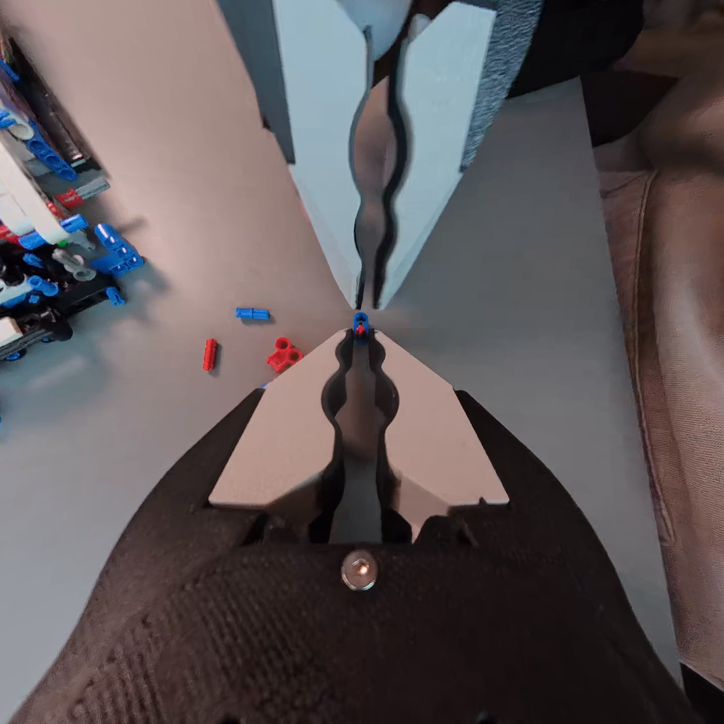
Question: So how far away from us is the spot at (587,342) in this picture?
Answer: Approximately 0.171 meters

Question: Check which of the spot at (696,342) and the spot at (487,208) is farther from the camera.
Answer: The spot at (487,208)

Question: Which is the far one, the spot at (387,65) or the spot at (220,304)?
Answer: The spot at (220,304)

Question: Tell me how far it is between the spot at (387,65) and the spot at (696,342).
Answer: Approximately 0.185 meters

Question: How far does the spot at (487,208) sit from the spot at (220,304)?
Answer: Approximately 0.165 meters

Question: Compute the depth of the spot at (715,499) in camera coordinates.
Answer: Approximately 0.127 meters

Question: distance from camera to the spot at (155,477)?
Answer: Approximately 0.135 meters

